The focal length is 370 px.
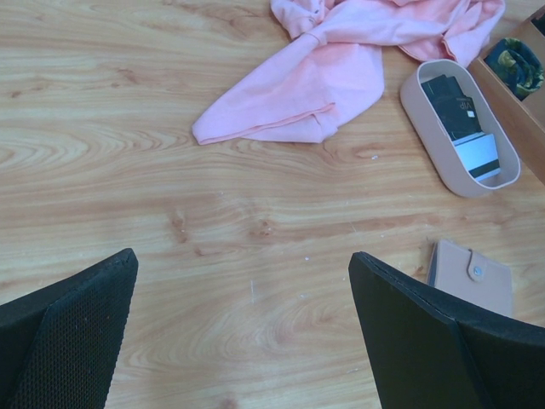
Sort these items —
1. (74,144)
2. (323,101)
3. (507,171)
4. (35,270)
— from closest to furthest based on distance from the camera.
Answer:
(35,270) < (74,144) < (323,101) < (507,171)

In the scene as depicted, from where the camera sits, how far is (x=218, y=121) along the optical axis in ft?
1.33

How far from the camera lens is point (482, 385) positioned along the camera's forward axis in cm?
6.8

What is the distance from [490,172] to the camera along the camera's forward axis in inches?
20.29

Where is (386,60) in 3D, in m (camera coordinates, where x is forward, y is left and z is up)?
(0.548, -0.164, 0.210)

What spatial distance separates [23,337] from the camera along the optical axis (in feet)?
0.23

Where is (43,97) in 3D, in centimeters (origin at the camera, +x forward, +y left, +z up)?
(35.6, 23.4, 10.9)

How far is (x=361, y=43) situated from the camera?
49.7 cm

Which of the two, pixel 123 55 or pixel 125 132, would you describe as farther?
pixel 123 55

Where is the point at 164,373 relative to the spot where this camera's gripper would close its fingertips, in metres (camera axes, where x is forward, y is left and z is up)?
(0.165, 0.082, -0.129)

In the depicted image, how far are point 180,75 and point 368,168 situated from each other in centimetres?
25.4

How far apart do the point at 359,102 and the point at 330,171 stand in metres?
0.11

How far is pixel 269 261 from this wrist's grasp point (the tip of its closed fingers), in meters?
0.24

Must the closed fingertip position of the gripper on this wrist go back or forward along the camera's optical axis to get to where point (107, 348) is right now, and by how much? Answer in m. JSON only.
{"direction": "back", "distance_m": 0.036}

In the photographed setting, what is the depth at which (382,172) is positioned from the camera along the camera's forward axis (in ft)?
1.56

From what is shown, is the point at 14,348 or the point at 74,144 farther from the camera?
the point at 74,144

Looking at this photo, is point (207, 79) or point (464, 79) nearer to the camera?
point (207, 79)

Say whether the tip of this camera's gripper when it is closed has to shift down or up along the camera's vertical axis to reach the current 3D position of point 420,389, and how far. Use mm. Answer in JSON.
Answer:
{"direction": "down", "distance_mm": 25}

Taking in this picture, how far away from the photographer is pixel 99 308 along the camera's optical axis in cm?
10.6

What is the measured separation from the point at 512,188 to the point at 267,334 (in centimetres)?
42.3

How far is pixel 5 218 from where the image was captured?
0.31 m

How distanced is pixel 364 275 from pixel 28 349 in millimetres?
101

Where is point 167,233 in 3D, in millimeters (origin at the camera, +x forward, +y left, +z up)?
(355, 104, -29)

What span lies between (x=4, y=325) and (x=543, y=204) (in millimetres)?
665

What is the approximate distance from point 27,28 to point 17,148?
14.3 centimetres

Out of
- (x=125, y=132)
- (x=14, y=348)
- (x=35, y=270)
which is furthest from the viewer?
(x=125, y=132)

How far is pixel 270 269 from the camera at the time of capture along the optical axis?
1.249 feet
